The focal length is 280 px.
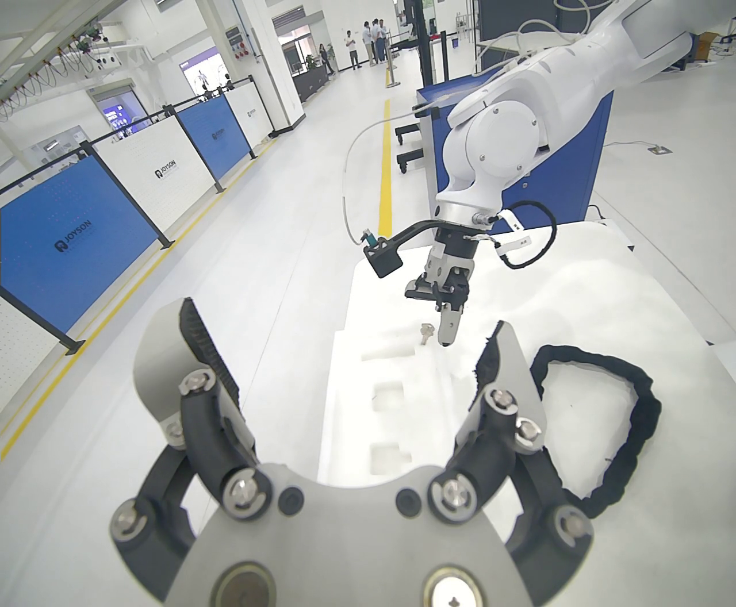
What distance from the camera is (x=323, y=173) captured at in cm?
318.3

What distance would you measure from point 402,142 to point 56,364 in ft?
12.854

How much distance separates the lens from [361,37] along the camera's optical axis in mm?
5916

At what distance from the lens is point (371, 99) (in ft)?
16.896

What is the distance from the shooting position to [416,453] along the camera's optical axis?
360 mm

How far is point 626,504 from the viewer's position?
0.281m

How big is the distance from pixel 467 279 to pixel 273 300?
1.580m

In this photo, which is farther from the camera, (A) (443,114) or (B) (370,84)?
(B) (370,84)

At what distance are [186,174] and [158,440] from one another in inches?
131.70

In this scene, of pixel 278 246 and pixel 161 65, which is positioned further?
pixel 161 65

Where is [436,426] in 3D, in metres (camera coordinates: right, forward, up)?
(0.116, 0.378, -0.163)

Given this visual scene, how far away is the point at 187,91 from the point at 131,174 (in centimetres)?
400.6

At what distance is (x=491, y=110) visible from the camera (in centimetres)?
26.9

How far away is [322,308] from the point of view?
1.604 metres

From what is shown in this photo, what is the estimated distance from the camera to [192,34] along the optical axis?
4.636m

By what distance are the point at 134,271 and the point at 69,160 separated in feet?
3.832

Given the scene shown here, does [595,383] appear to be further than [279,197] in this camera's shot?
No

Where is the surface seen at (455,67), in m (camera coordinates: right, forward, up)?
(1.535, 3.904, 3.599)

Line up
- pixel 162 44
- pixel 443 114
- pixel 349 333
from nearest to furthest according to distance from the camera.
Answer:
pixel 349 333, pixel 443 114, pixel 162 44

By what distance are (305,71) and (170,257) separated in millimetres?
5816

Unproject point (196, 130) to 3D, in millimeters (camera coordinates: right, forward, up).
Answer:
(-2112, 3597, 2422)

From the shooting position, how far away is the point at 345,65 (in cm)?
627.2

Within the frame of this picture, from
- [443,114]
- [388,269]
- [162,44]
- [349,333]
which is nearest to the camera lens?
[388,269]
